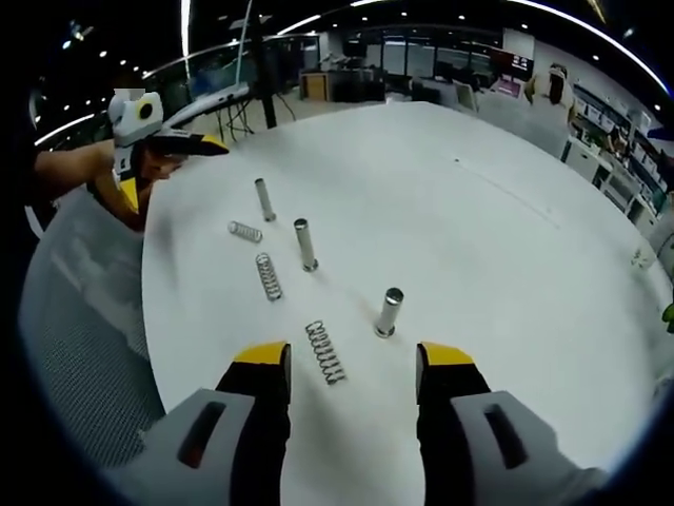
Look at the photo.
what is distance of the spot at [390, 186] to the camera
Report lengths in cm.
Close to 32.4 centimetres.
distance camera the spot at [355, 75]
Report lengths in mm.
Somewhere near 3747 millimetres.
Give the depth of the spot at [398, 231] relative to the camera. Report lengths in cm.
It's about 25.5 centimetres away.
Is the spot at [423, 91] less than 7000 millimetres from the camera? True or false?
true
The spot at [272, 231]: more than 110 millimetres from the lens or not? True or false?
true
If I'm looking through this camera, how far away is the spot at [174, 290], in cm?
Looks like 20.3 centimetres.
